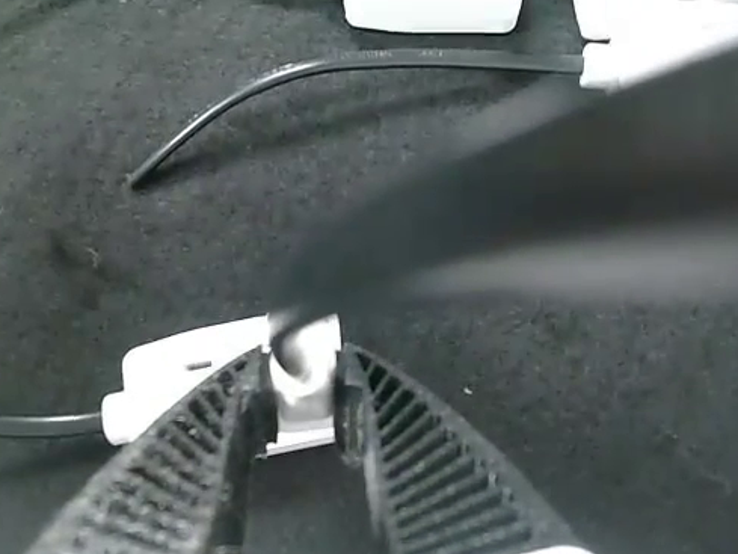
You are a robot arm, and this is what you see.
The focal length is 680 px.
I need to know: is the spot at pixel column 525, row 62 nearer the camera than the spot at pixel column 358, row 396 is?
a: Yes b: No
b
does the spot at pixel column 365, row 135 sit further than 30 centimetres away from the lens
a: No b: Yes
a
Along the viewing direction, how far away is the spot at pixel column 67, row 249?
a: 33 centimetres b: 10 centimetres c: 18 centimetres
c
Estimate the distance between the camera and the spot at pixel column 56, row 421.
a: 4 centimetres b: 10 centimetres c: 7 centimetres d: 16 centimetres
d
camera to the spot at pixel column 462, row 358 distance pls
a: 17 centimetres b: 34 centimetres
a
